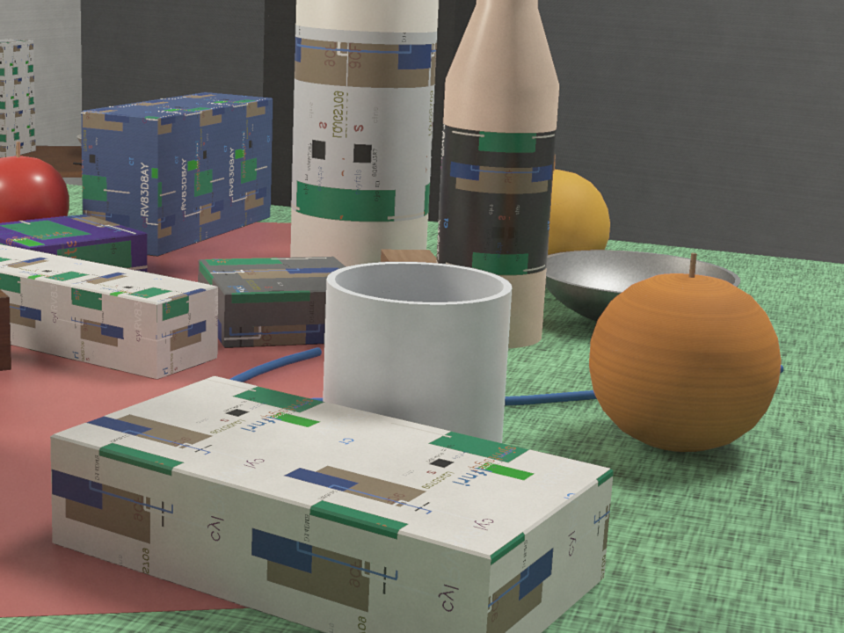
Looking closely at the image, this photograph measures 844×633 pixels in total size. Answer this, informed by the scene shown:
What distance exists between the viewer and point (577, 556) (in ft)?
1.482

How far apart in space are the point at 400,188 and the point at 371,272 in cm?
31.3

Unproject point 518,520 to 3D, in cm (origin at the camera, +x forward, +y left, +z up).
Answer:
(42.1, -2.9, -6.0)

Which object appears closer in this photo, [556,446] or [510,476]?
[510,476]

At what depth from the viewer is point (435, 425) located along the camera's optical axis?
0.518m

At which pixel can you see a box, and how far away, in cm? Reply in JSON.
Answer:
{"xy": [178, 166], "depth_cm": 94.2}

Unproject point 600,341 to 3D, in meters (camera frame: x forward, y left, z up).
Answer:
(0.595, -0.075, -0.011)

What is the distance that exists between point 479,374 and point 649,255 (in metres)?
0.381

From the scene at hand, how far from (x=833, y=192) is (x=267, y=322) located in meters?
2.556

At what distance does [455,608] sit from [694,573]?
0.118 meters

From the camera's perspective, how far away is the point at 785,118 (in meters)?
3.099

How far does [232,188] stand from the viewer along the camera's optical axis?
1.018m

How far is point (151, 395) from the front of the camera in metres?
0.648

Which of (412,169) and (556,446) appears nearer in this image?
(556,446)

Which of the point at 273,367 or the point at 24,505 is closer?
the point at 24,505

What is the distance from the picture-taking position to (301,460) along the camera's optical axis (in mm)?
461

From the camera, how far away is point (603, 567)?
0.475 meters

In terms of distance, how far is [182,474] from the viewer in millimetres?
447
